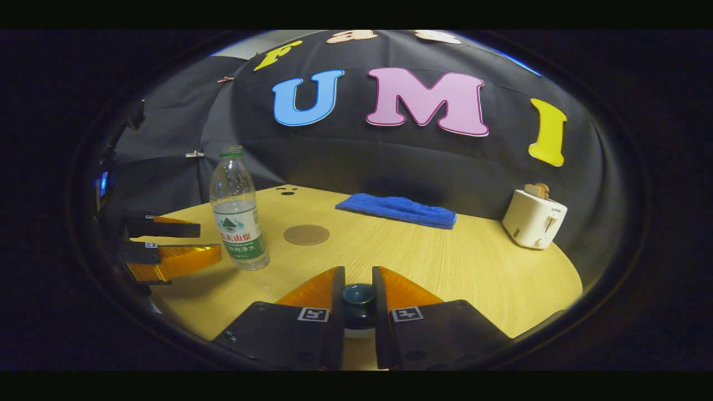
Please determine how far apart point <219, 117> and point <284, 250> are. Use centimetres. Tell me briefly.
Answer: Straight-line distance, point <219, 117> to point <284, 250>: 112.0 cm.
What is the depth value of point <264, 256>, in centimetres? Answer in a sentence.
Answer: Point <264, 256> has a depth from the camera of 26.7 cm.
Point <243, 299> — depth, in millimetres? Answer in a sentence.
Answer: Looking through the camera, point <243, 299> is about 186 mm away.
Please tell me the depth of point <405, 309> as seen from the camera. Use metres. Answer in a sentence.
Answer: Seen from the camera, point <405, 309> lies at a depth of 0.071 m.
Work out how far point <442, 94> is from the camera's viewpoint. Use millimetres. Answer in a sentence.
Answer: Point <442, 94> appears at a camera distance of 413 mm.
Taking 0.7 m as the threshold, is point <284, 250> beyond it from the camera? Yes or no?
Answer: no
